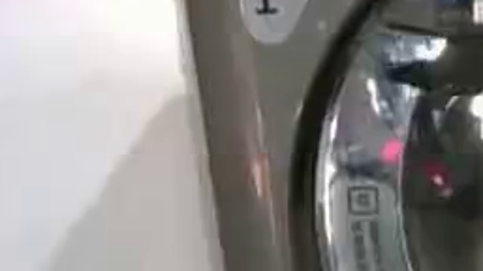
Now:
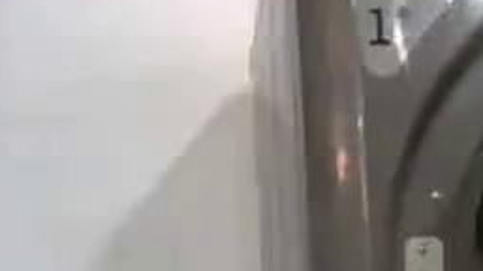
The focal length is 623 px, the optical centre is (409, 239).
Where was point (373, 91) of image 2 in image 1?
[263, 59]
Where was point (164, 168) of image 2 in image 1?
[106, 179]
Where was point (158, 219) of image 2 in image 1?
[105, 230]
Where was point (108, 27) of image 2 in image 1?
[33, 42]
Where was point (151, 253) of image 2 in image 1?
[100, 265]
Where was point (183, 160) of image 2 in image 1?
[124, 169]
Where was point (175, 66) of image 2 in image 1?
[107, 76]
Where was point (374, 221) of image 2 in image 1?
[279, 189]
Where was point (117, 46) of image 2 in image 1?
[45, 60]
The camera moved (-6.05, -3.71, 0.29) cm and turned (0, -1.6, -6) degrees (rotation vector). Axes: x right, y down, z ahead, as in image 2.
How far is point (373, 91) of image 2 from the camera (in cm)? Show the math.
Match in image 1: (263, 59)
Lens distortion: small
Corrected for the turn = (263, 59) rotated by (0, 1.6, 6) degrees = (301, 47)
Disparity in x = 301 − 373 = -72 px
Pixels from centre = 301 − 409 = -108 px
Depth = (focal length × move right − pixels from centre × move ahead) / disparity = (623 × (-6.05) − (-108) × 0.29) / (-72) = (-3769.15 − (-31.32)) / (-72) = -3737.83 / (-72) = 51.9 cm
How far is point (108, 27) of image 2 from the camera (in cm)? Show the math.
Match in image 1: (33, 42)
Lens distortion: small
Corrected for the turn = (33, 42) rotated by (0, 1.6, 6) degrees = (78, 8)
Disparity in x = 78 − 108 = -30 px
Pixels from centre = 78 − 409 = -331 px
Depth = (focal length × move right − pixels from centre × move ahead) / disparity = (623 × (-6.05) − (-331) × 0.29) / (-30) = (-3769.15 − (-95.99)) / (-30) = -3673.16 / (-30) = 122.4 cm
